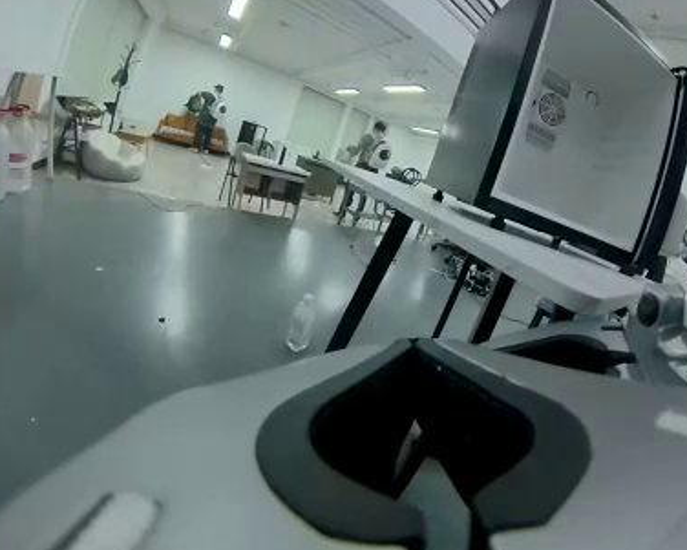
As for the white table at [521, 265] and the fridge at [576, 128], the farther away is the fridge.
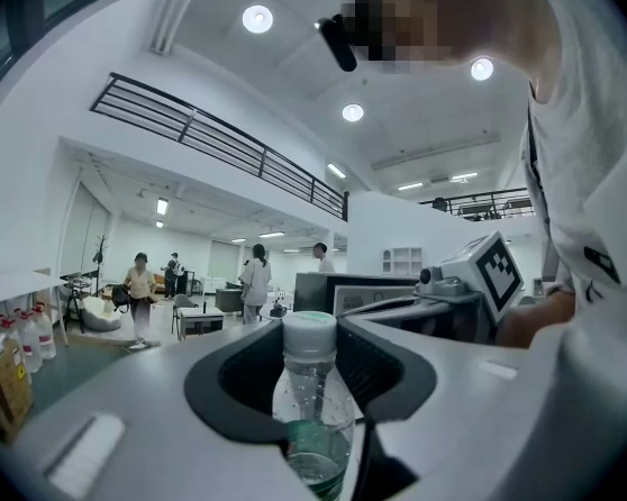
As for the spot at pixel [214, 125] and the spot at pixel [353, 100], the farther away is the spot at pixel [353, 100].
